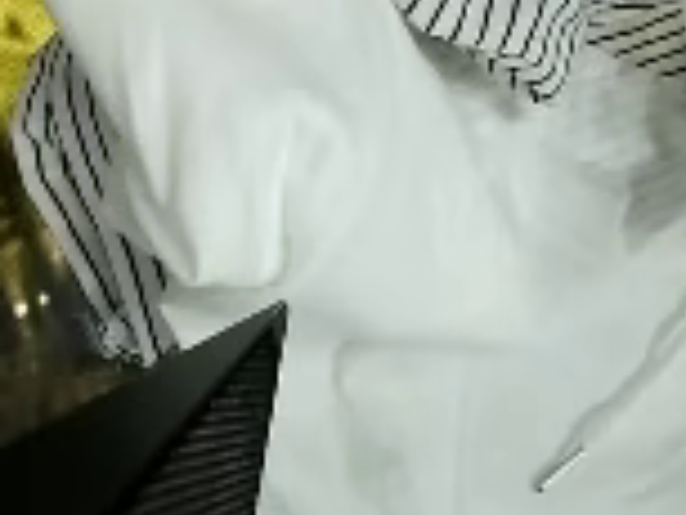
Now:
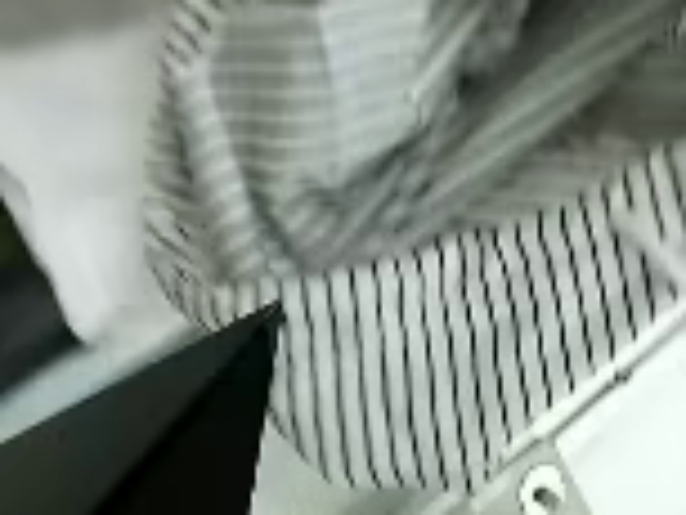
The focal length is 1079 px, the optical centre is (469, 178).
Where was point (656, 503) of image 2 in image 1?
out of view
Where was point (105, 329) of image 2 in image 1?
out of view
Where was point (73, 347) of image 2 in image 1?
out of view
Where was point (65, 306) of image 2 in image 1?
out of view
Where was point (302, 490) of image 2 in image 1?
out of view
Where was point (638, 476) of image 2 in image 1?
out of view
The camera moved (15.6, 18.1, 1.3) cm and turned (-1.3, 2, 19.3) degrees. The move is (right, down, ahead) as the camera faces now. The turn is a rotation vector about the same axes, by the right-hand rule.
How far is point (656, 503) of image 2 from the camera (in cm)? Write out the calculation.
Match in image 1: out of view, so can't triangulate
Estimated depth ≈ 46.6 cm
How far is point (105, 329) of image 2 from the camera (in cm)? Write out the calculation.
Match in image 1: out of view, so can't triangulate
Estimated depth ≈ 34.5 cm
